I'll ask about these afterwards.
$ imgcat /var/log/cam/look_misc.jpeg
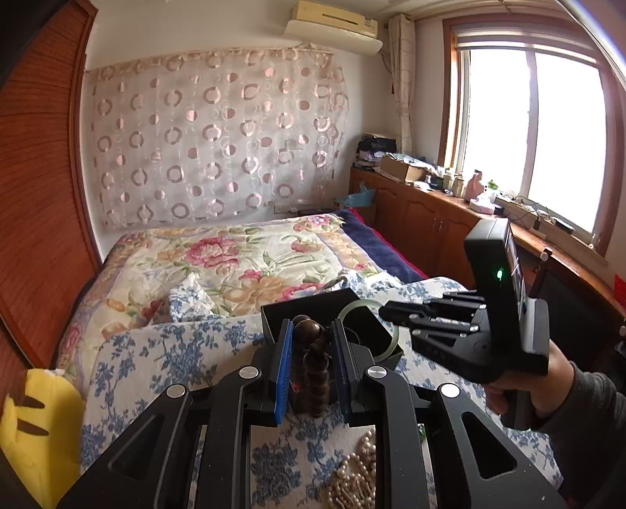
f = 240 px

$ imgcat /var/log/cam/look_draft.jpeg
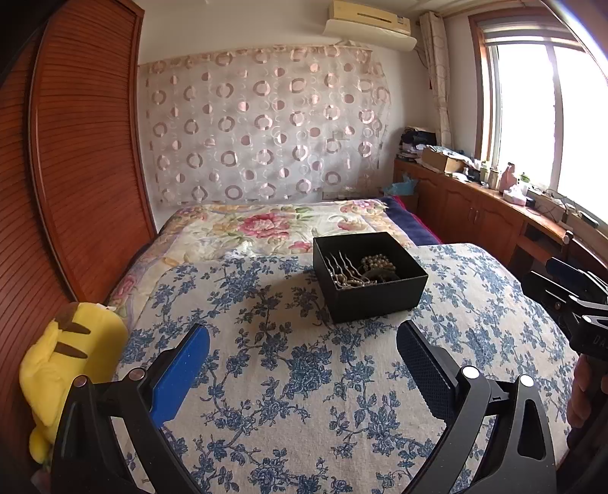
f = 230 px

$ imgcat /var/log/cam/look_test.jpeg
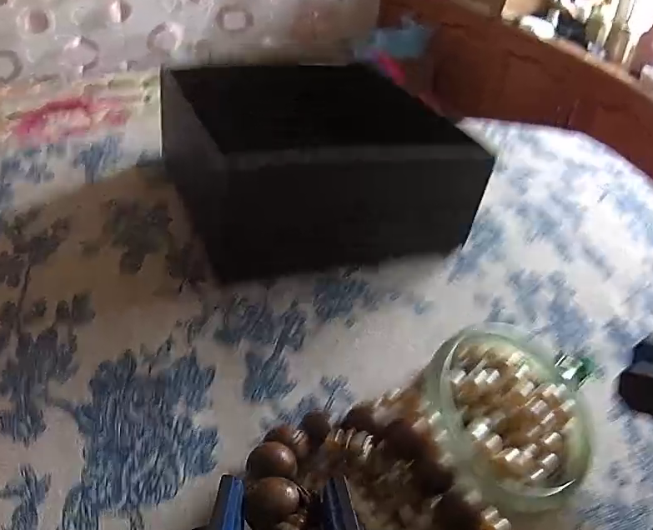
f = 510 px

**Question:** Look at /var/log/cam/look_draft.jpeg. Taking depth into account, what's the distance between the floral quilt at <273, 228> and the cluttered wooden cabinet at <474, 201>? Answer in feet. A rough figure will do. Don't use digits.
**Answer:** four feet

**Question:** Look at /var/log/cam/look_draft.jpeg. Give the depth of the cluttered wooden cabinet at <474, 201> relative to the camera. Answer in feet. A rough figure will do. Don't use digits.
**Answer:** four feet

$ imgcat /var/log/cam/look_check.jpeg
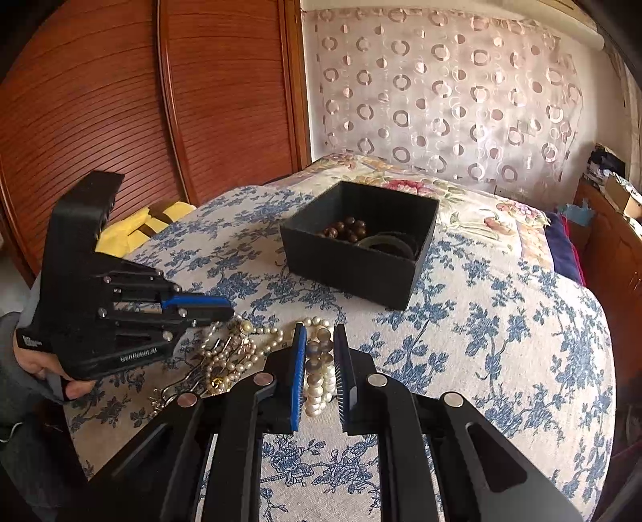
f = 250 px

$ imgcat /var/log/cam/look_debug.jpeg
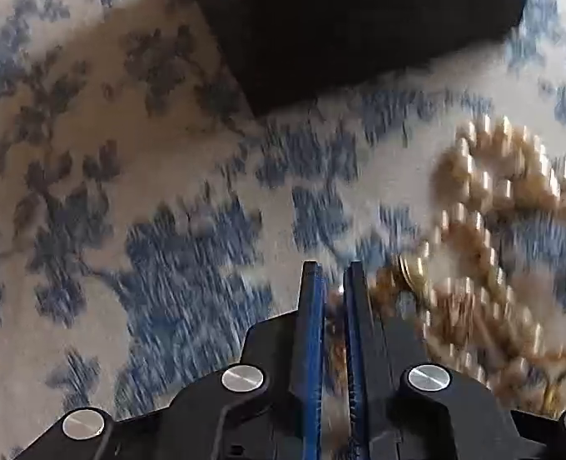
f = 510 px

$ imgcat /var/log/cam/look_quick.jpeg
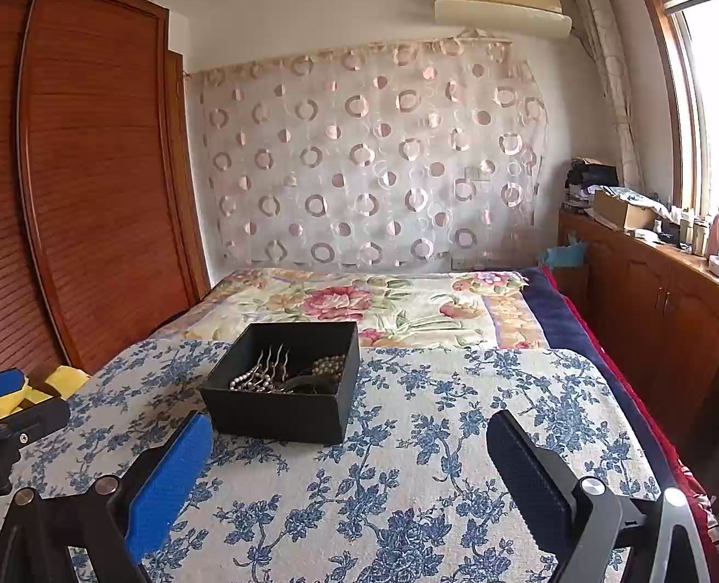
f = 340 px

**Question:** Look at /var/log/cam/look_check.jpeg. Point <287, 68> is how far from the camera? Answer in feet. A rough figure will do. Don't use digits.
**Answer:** three feet

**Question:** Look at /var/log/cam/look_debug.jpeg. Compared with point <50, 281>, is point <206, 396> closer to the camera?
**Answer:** yes

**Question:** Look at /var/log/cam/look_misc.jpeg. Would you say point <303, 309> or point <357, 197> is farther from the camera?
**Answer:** point <357, 197>

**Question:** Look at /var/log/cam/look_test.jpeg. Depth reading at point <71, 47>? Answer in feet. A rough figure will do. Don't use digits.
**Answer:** six feet

